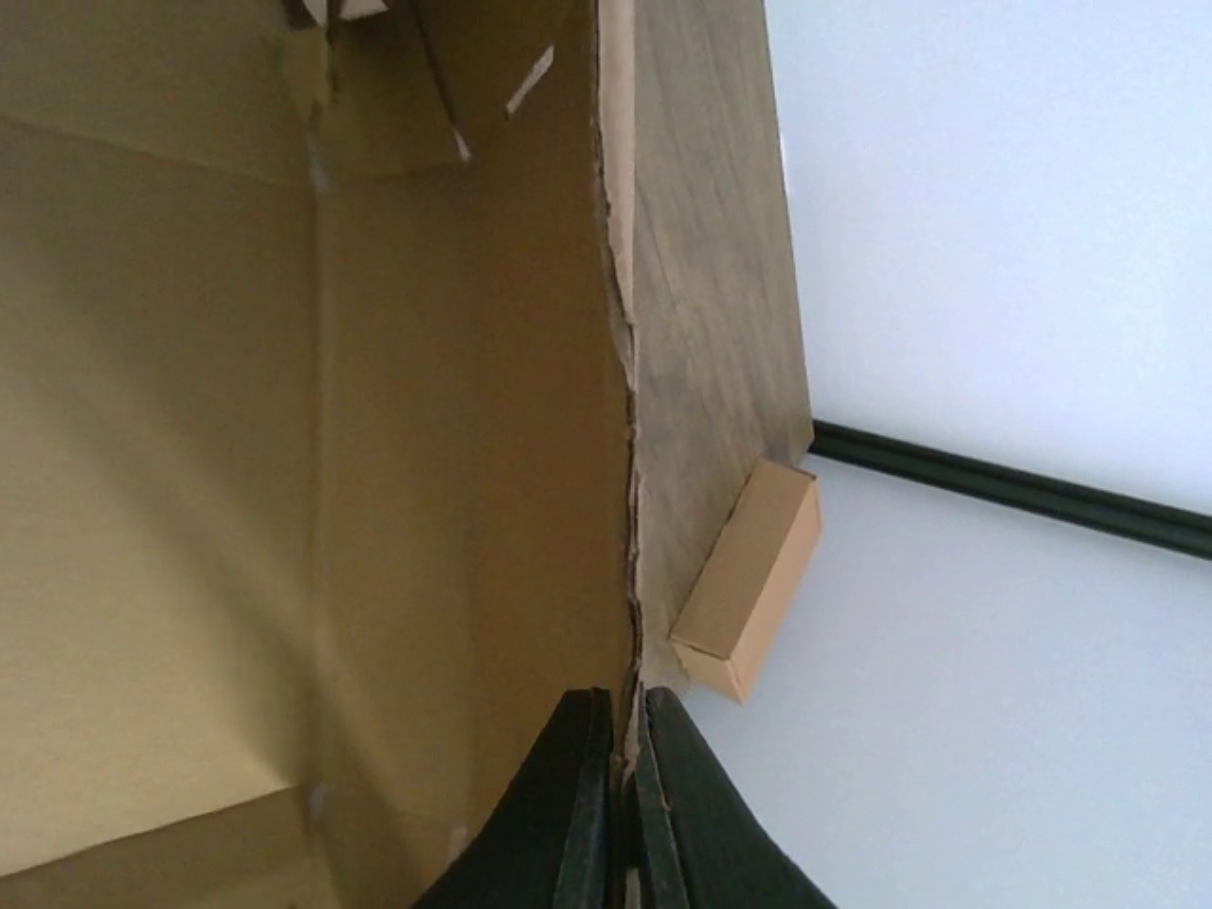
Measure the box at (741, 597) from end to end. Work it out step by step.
Real size ~ 19.7 cm
Endpoints: (701, 683), (800, 472)
Size in pixels = sqrt((800 - 701)**2 + (683 - 472)**2) = 233 px
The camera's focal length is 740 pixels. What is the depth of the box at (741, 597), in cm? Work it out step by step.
Depth = focal length * real size / size in pixels = 740 * 19.7 / 233 = 62.6 cm
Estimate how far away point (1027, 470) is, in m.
0.725
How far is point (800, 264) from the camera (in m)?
0.654
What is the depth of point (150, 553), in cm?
17.4
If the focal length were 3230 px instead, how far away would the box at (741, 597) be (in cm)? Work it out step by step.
Depth = focal length * real size / size in pixels = 3230 * 19.7 / 233 = 273.1 cm
